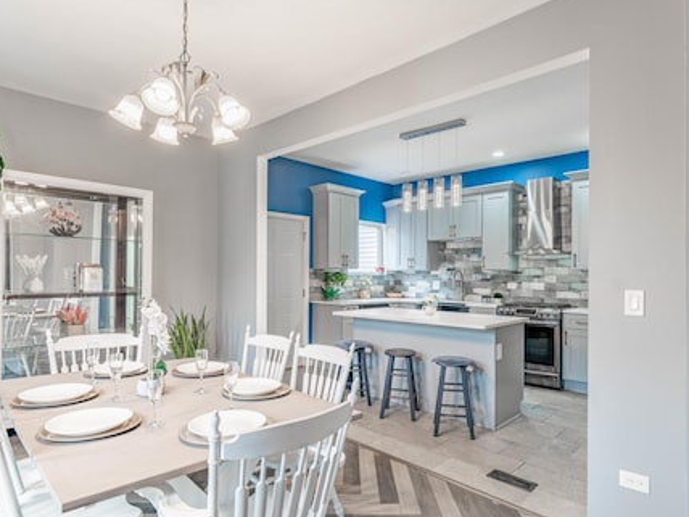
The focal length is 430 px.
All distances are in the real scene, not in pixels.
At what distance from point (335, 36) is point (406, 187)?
6.41 ft

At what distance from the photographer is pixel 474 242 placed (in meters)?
6.51

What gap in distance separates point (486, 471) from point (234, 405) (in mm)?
1890

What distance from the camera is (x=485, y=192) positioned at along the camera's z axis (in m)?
5.91

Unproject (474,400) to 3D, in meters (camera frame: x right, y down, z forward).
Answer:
(1.10, 1.22, 3.63)

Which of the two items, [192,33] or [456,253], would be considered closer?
[192,33]

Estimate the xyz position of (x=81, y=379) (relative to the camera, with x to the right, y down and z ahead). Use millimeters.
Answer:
(-1339, 618, 2104)

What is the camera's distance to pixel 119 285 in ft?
12.4

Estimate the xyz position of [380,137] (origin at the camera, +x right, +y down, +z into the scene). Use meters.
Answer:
(0.40, -1.34, 4.93)

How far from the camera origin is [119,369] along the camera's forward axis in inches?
74.3

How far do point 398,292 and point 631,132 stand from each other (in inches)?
213

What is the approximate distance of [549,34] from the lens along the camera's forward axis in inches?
95.3

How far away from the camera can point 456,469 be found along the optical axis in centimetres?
279

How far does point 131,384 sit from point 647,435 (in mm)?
2497

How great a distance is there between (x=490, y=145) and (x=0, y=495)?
5.25m

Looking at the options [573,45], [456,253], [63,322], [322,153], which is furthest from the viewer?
[456,253]

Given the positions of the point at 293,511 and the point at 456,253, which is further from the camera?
the point at 456,253

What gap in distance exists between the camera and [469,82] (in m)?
2.75

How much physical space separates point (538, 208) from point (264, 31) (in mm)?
3988

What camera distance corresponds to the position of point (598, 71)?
2.23 m

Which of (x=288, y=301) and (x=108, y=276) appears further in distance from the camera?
(x=288, y=301)

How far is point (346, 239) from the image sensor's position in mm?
6095

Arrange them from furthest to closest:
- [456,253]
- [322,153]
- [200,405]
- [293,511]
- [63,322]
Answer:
[456,253], [322,153], [63,322], [200,405], [293,511]
